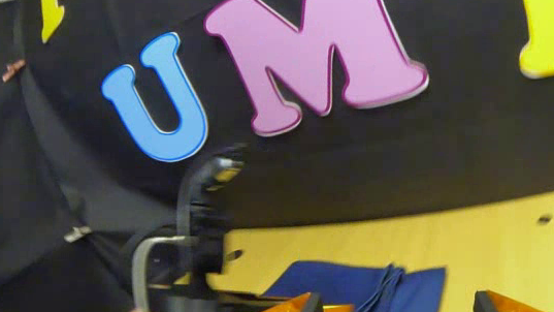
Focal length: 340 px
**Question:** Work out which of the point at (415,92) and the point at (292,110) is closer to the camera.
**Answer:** The point at (415,92).

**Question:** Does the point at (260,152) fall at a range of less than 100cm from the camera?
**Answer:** Yes.

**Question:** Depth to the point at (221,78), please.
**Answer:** About 68.6cm.

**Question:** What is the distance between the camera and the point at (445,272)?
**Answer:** About 45.5cm.

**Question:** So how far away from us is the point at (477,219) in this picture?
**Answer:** About 56.3cm.

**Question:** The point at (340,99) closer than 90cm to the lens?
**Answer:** Yes.

